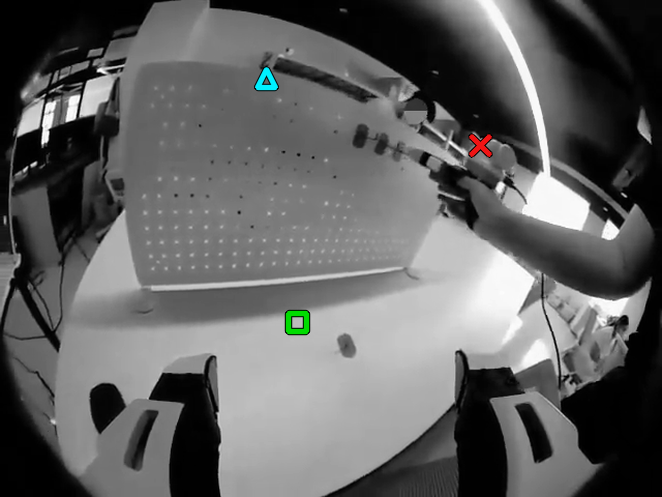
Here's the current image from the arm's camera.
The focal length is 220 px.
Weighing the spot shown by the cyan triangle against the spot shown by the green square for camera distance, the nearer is the spot shown by the cyan triangle.
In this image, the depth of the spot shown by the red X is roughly 9.7 inches.
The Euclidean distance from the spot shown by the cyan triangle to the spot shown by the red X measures 12.7 inches.
